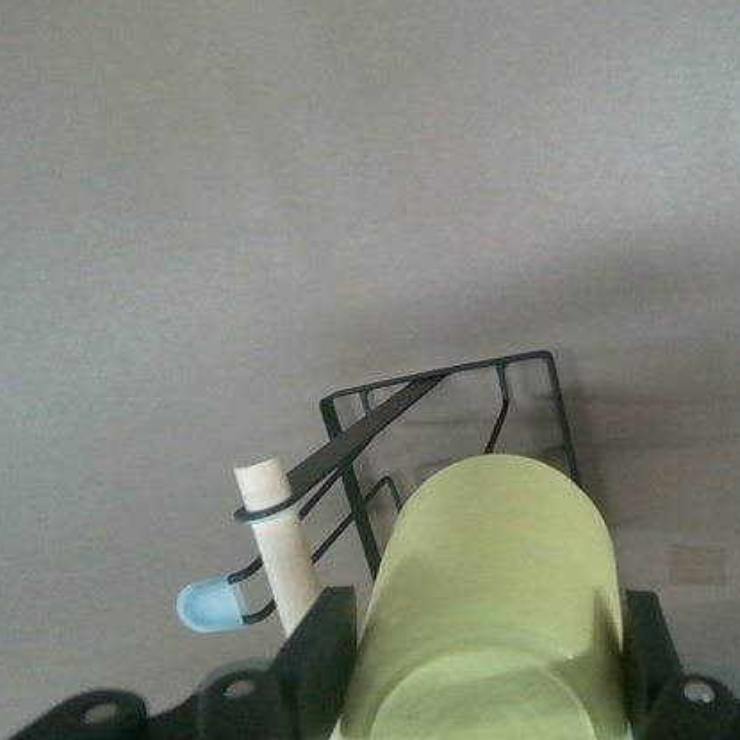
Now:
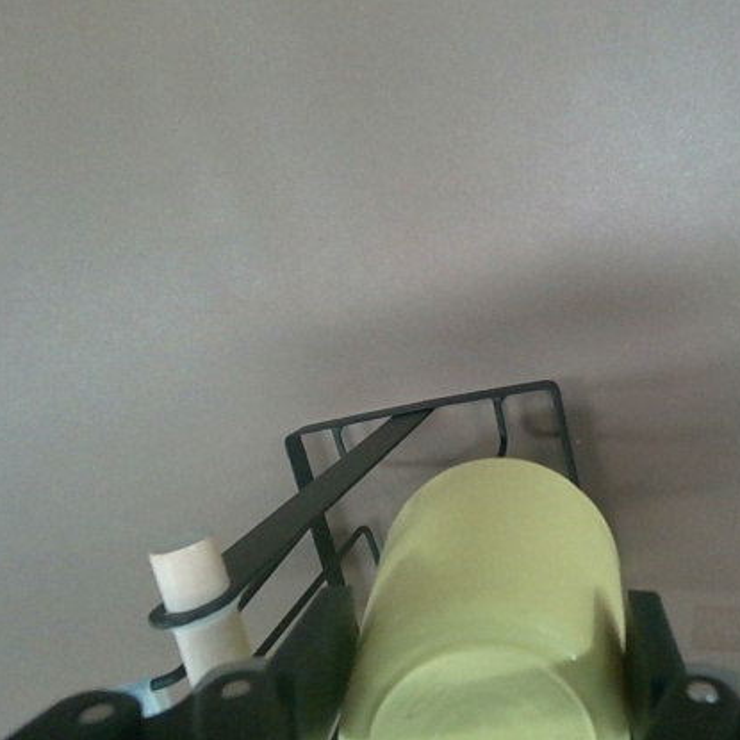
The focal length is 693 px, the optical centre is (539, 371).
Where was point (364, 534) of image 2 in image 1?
[387, 483]
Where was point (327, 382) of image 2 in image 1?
[354, 353]
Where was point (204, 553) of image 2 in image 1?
[273, 468]
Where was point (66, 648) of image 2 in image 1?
[133, 585]
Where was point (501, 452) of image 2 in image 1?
[503, 415]
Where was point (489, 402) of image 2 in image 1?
[493, 369]
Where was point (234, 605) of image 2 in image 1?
[296, 510]
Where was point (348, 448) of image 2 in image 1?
[372, 407]
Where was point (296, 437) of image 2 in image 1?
[329, 400]
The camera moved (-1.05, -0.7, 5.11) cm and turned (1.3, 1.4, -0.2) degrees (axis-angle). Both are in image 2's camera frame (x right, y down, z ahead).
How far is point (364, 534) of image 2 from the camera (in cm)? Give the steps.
In image 1: (387, 483)
Lens distortion: small
With the camera's turn undone = (387, 483) rotated by (-1.3, -1.4, 0.2) degrees = (368, 499)
Disparity in y = 499 - 534 = -35 px
Pixels from centre = 499 - 371 = 128 px
Depth = (focal length · move down - pixels from centre · move ahead) / disparity = (693 · (-0.7) - 128 · 5.11) / (-35) = (-485.1 - 654.08) / (-35) = -1139.18 / (-35) = 32.5 cm
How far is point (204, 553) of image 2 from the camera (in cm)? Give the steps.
In image 1: (273, 468)
Lens distortion: small
With the camera's turn undone = (273, 468) rotated by (-1.3, -1.4, 0.2) degrees = (252, 484)
Disparity in y = 484 - 553 = -69 px
Pixels from centre = 484 - 371 = 113 px
Depth = (focal length · move down - pixels from centre · move ahead) / disparity = (693 · (-0.7) - 113 · 5.11) / (-69) = (-485.1 - 577.43) / (-69) = -1062.53 / (-69) = 15.4 cm
